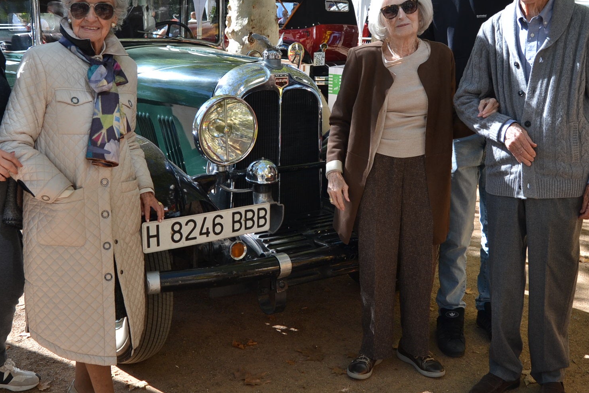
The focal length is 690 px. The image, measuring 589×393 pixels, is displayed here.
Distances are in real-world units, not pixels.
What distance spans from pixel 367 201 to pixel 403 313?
617mm

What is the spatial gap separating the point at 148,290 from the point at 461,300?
1.73 m

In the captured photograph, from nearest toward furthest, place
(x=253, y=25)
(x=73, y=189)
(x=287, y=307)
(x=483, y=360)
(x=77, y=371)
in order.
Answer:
(x=73, y=189), (x=77, y=371), (x=483, y=360), (x=287, y=307), (x=253, y=25)

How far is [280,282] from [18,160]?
1.34 metres

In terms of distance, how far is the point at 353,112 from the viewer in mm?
3185

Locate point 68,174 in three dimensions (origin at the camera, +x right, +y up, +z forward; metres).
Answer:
(-0.83, 0.08, 2.52)

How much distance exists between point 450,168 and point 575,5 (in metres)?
0.87

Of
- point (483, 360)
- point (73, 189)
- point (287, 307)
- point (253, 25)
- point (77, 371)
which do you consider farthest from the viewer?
point (253, 25)

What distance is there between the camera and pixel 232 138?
3494 millimetres

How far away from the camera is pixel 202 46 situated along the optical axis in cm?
509

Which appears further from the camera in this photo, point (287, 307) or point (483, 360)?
point (287, 307)

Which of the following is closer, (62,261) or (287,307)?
(62,261)

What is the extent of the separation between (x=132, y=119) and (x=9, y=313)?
1.03 metres

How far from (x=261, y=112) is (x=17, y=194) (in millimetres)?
1438

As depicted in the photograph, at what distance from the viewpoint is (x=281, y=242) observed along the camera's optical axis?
348cm

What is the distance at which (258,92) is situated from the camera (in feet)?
12.0

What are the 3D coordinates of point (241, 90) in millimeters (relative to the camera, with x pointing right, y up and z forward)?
(-275, 548, 3553)

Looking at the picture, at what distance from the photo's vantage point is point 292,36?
14.1 metres

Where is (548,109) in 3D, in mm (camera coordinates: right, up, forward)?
(1041, 358, 2872)

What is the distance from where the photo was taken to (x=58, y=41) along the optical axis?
2550 mm

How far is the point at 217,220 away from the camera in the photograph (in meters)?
3.13

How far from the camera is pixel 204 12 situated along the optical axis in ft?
18.9

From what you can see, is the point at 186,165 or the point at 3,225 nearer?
the point at 3,225
